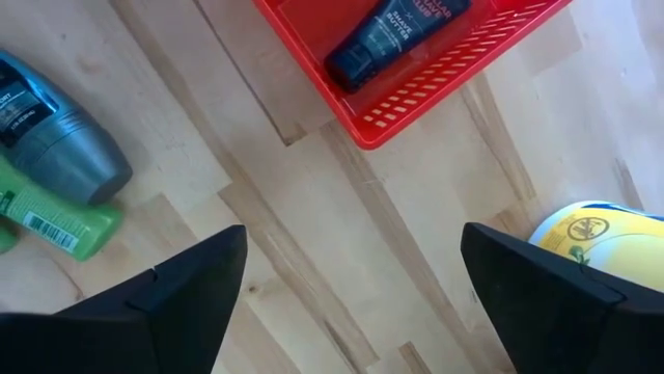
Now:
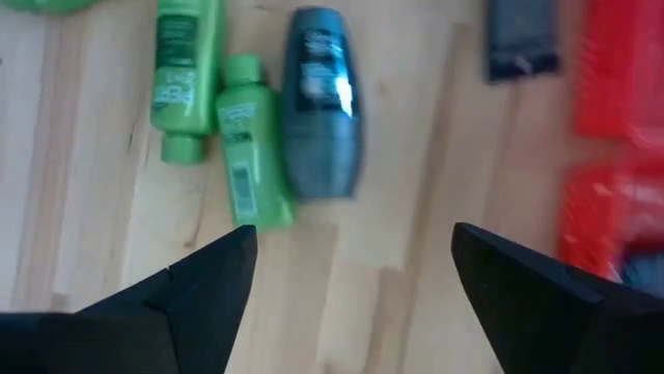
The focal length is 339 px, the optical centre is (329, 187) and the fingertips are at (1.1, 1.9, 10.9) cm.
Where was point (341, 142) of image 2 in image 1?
[71, 135]
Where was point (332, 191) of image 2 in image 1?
[102, 174]
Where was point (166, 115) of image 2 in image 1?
out of view
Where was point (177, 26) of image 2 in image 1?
out of view
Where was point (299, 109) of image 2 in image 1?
[10, 145]
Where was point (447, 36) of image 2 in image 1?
out of view
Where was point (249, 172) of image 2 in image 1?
[39, 216]
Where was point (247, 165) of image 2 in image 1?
[33, 213]
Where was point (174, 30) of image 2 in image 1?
out of view
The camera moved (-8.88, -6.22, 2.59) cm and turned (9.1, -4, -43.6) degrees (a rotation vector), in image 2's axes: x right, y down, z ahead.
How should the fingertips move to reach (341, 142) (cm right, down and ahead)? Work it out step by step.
Same point in image 1: (71, 135)
Lens distortion: small
Without the rotation = (71, 135) rotated by (-9.1, 4, 43.6) degrees = (193, 45)
Shift in x = 193 − 341 = -148 px
Pixels from centre = 193 − 329 = -136 px
Depth = (focal length × move right − pixels from centre × move ahead) ÷ shift = (339 × (-8.88) − (-136) × 2.59) ÷ (-148) = (-3010.32 − (-352.24)) ÷ (-148) = -2658.08 ÷ (-148) = 18.0 cm
Right of the camera = (x − centre x) × depth ÷ focal length = (341 − 329) × 18.0 ÷ 339 = 0.6 cm
Down from the camera = (y − centre y) × depth ÷ focal length = (142 − 187) × 18.0 ÷ 339 = -2.4 cm
Offset = (right, down, depth) − fingertips = (0.6, -2.4, 18.0) − (1.1, 1.9, 10.9) = (-0.5, -4.3, 7.1) cm
Between the fingers? no
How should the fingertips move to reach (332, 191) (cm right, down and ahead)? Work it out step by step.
Same point in image 1: (102, 174)
Lens distortion: small
Without the rotation = (102, 174) rotated by (-9.1, 4, 43.6) degrees = (186, 87)
Shift in x = 186 − 332 = -146 px
Pixels from centre = 186 − 329 = -143 px
Depth = (focal length × move right − pixels from centre × move ahead) ÷ shift = (339 × (-8.88) − (-143) × 2.59) ÷ (-146) = (-3010.32 − (-370.37)) ÷ (-146) = -2639.95 ÷ (-146) = 18.1 cm
Right of the camera = (x − centre x) × depth ÷ focal length = (332 − 329) × 18.1 ÷ 339 = 0.2 cm
Down from the camera = (y − centre y) × depth ÷ focal length = (191 − 187) × 18.1 ÷ 339 = 0.2 cm
Offset = (right, down, depth) − fingertips = (0.2, 0.2, 18.1) − (1.1, 1.9, 10.9) = (-0.9, -1.7, 7.2) cm
Between the fingers? no
